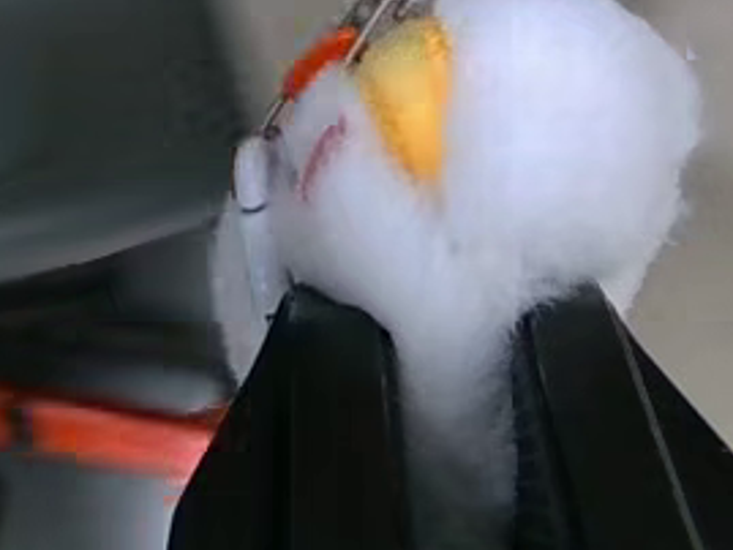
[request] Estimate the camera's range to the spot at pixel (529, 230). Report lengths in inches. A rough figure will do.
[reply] 3 inches.
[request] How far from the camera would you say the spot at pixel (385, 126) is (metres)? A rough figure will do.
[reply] 0.08 metres.
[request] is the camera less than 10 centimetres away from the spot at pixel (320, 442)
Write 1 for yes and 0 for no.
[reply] 1
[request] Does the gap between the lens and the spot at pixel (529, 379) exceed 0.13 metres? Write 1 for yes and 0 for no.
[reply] 0
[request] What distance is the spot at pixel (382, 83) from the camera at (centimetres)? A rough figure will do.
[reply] 8 centimetres.
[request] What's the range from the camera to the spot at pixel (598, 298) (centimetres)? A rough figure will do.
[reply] 8 centimetres.
